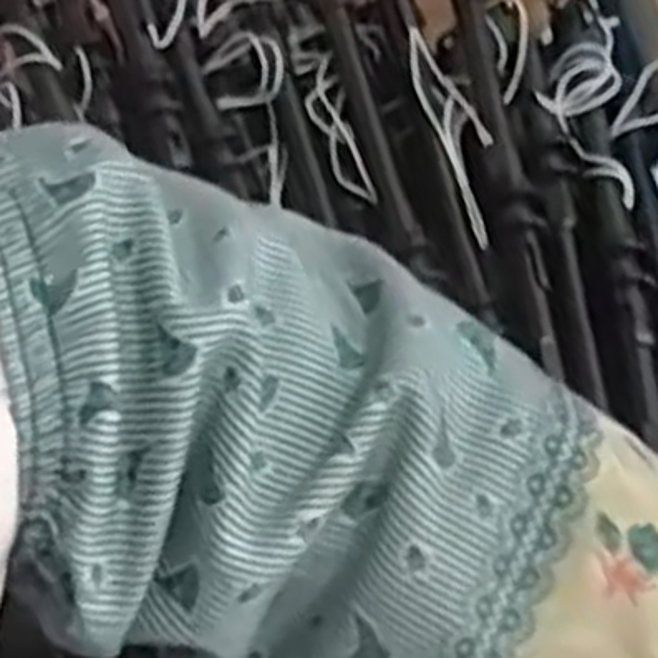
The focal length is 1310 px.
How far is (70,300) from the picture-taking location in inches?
9.28

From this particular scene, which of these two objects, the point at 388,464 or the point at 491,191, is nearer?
the point at 388,464

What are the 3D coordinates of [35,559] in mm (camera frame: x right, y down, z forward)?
(-57, 44, 254)

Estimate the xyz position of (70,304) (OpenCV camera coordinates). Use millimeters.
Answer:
(-47, -5, 236)

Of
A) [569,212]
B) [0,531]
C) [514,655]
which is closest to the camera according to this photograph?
[0,531]

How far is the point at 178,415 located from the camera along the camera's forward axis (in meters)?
0.240

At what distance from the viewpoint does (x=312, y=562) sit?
0.268 meters

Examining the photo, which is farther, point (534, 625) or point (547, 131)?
point (547, 131)

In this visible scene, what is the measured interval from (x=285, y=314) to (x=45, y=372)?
0.050 meters

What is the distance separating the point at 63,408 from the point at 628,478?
0.117 m

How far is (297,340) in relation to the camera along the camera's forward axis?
0.853 ft

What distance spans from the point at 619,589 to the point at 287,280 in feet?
0.296

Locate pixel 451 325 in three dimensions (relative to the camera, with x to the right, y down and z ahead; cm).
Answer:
(2.5, -0.1, 27.0)

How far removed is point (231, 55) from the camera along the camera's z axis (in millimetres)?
577

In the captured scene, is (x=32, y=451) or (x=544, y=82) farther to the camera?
(x=544, y=82)

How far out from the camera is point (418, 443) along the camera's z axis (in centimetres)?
25.4

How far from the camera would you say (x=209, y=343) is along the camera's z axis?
0.238 metres

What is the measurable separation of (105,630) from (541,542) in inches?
3.41

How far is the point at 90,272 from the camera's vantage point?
0.775 feet

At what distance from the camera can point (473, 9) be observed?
0.575 m

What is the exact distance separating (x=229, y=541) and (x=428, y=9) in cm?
58.8

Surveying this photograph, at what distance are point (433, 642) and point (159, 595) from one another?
53 mm

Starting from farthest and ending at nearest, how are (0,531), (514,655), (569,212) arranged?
(569,212) → (514,655) → (0,531)
